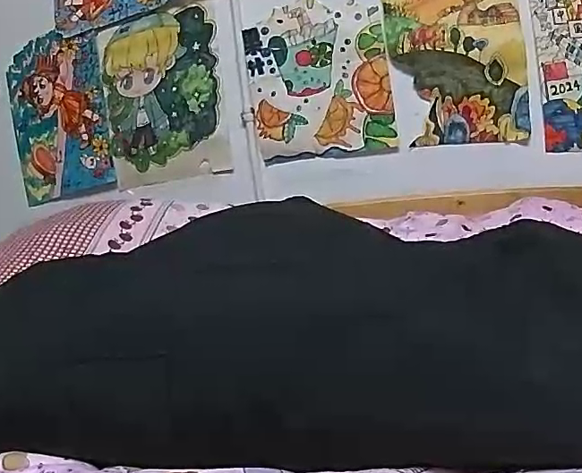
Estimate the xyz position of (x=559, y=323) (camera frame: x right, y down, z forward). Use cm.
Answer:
(13.6, 4.0, 25.7)

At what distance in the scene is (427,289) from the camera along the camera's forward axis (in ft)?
0.952

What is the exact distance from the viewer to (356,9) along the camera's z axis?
38.80 inches

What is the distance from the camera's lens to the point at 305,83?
103.1 centimetres

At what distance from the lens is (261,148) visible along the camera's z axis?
3.510 feet

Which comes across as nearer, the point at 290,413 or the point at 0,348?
the point at 290,413

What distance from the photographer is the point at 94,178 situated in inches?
44.94

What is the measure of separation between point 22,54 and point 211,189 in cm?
56.5

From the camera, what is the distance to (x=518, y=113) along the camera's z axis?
0.971m

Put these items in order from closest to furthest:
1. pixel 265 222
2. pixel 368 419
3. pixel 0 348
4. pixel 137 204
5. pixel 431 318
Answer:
pixel 368 419
pixel 431 318
pixel 0 348
pixel 265 222
pixel 137 204

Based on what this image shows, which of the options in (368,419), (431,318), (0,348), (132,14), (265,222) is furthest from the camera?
(132,14)

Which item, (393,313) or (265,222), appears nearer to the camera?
(393,313)

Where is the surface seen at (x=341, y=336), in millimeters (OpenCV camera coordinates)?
(24, 47, 258)

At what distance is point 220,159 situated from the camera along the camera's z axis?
3.571 ft

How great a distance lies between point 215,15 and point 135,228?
51.2 centimetres

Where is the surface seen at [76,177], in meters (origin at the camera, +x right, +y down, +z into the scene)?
(-0.465, -0.148, 1.149)

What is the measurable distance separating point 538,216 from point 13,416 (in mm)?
665

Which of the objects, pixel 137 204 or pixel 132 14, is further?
pixel 132 14

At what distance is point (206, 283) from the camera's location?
0.300 metres

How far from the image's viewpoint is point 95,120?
111.3 cm

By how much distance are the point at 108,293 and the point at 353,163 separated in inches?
30.43

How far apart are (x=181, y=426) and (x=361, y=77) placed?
87.3 cm

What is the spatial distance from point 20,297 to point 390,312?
0.279 meters
